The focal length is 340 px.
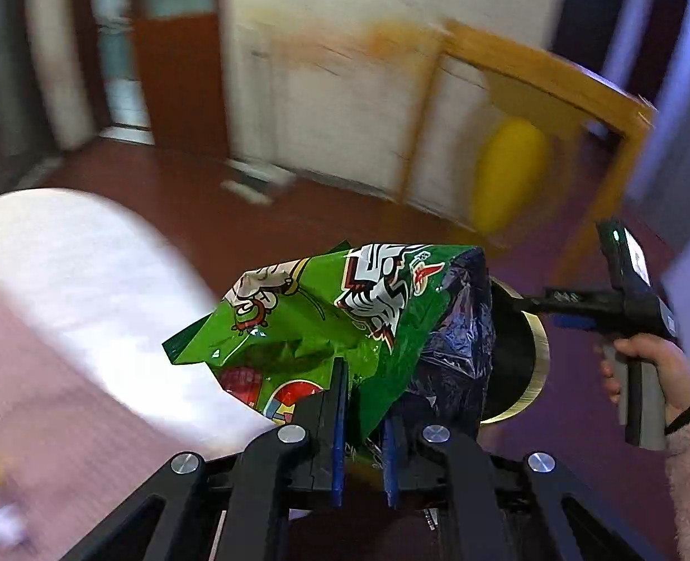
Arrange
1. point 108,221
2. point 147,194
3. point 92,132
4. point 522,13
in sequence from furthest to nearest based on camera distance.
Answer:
point 92,132
point 147,194
point 522,13
point 108,221

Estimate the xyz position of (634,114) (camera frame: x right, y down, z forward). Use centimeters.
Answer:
(44.6, -26.0, 34.3)

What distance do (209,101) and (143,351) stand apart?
1.749 m

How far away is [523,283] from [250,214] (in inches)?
50.57

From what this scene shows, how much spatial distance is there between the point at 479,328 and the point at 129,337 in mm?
276

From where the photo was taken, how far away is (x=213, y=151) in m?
1.829

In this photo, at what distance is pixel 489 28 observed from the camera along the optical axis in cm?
90.7

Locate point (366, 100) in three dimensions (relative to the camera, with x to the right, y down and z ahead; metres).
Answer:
(0.086, -0.758, 1.315)

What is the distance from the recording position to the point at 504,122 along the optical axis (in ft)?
1.617

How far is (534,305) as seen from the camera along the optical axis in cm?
31.1

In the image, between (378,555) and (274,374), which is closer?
(274,374)

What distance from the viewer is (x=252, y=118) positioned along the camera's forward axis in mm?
1572

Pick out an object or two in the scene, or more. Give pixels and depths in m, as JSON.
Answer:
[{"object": "green snack wrapper", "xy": [317, 315], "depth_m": 0.133}, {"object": "bin", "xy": [532, 360], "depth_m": 0.398}, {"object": "table", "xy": [82, 259], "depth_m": 0.309}]

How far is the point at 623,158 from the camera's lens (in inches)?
15.30

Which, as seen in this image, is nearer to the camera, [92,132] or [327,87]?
[327,87]

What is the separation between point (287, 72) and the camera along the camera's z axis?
4.333 ft

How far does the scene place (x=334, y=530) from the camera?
0.773m

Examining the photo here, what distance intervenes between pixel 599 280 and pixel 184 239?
2075mm
